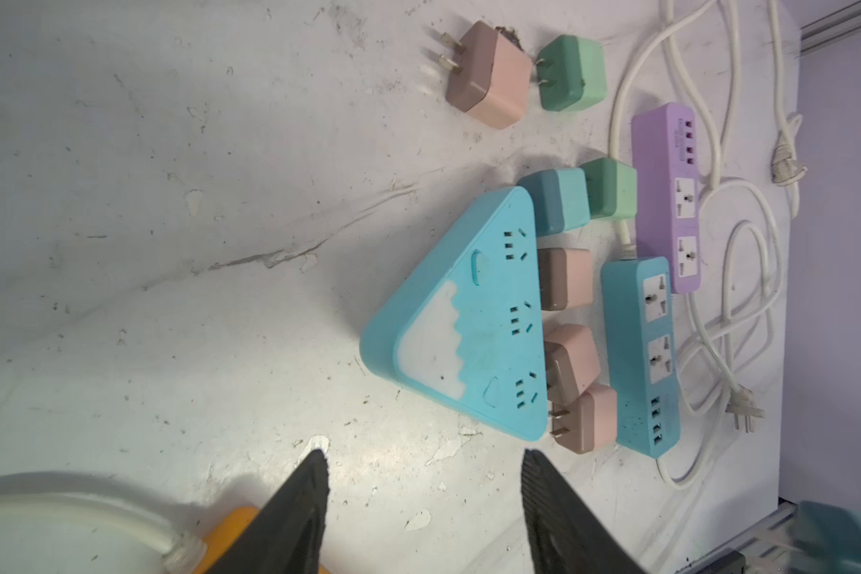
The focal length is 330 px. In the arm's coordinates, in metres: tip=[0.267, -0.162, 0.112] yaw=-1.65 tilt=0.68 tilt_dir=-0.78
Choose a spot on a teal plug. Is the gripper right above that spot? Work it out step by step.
Teal plug: at (555, 187)
Spot straight below the gripper: (346, 387)
Gap right in the picture ~ 0.132 m
Gap up in the picture ~ 0.116 m
Picture right, in the arm's axes = (cos(yaw), sin(yaw)) = (cos(-1.65), sin(-1.65)) = (-0.079, -0.997)
Picture up, in the arm's axes = (-sin(yaw), cos(yaw)) = (0.997, -0.079)
Move = gap right * picture right + gap up * picture up = 0.132 * (-0.079, -0.997) + 0.116 * (0.997, -0.079) = (0.105, -0.141) m
Target = tip + move = (0.267, -0.162) + (0.105, -0.141) = (0.372, -0.303) m
Distance to move = sqrt(0.105**2 + (-0.141)**2) = 0.176 m
Lined up (within 0.02 m)? 0.176 >= 0.02, so no
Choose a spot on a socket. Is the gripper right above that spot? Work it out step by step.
Socket: at (638, 332)
Spot straight below the gripper: (346, 387)
Gap right in the picture ~ 0.232 m
Gap up in the picture ~ 0.019 m
Picture right, in the arm's axes = (cos(yaw), sin(yaw)) = (cos(-1.65), sin(-1.65)) = (-0.079, -0.997)
Picture up, in the arm's axes = (-sin(yaw), cos(yaw)) = (0.997, -0.079)
Move = gap right * picture right + gap up * picture up = 0.232 * (-0.079, -0.997) + 0.019 * (0.997, -0.079) = (0.001, -0.233) m
Target = tip + move = (0.267, -0.162) + (0.001, -0.233) = (0.268, -0.395) m
Distance to move = sqrt(0.001**2 + (-0.233)**2) = 0.233 m
Lined up (within 0.02 m)? 0.233 >= 0.02, so no
